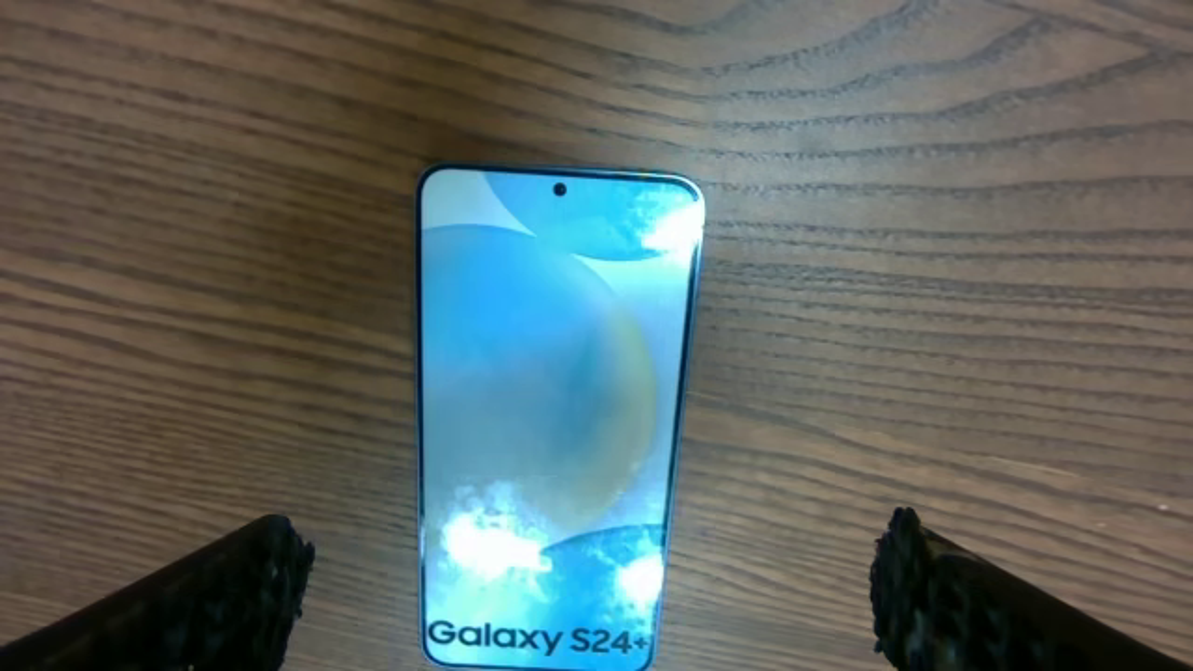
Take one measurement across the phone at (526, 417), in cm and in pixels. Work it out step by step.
Actual size ≈ 7.4 cm
Edges: (419, 414), (681, 423)
Size in pixels = sqrt((681 - 419)^2 + (423 - 414)^2) = 262 px
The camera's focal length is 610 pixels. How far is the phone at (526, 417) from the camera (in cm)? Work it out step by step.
Depth = focal length * actual size / size in pixels = 610 * 7.4 / 262 = 17.2 cm
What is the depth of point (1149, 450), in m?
0.19
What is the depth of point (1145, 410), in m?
0.18
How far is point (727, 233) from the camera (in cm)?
16.9
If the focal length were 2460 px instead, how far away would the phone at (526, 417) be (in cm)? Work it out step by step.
Depth = focal length * actual size / size in pixels = 2460 * 7.4 / 262 = 69.5 cm
